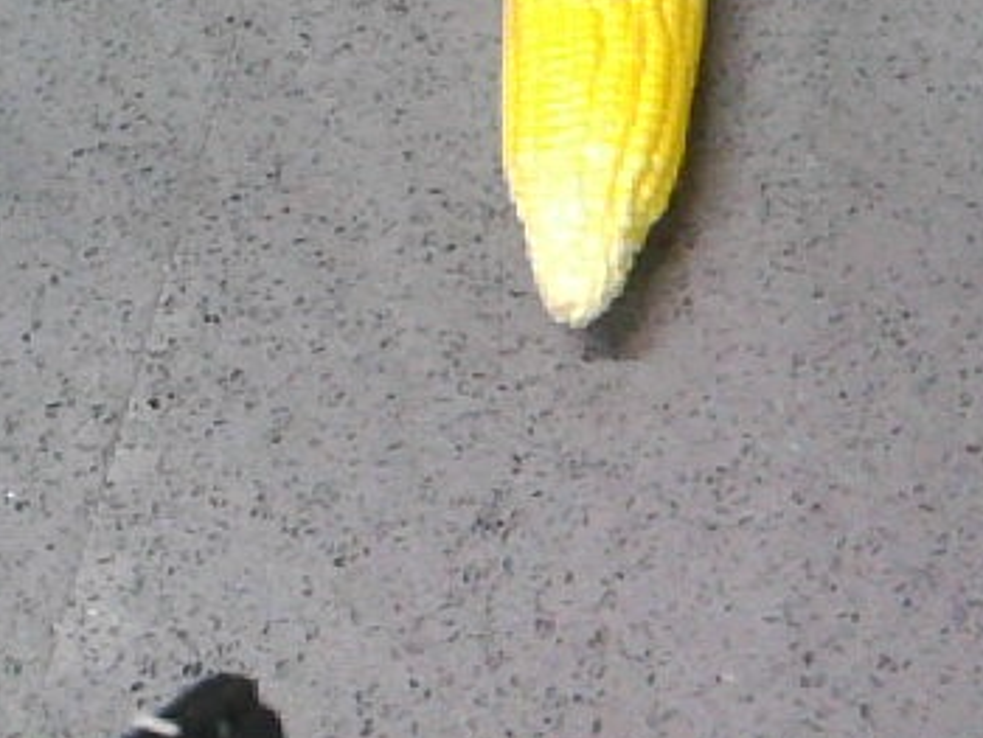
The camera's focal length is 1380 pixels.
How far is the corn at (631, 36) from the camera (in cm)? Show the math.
Real size ≈ 4.7 cm
Edge pixels: (504, 28), (703, 41)
Size in the image = sqrt((703 - 504)^2 + (41 - 28)^2) = 199 px
Distance from the camera = focal length * real size / size in the image = 1380 * 4.7 / 199 = 32.6 cm
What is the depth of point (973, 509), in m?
0.289
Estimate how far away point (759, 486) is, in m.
0.293
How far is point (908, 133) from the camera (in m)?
0.348
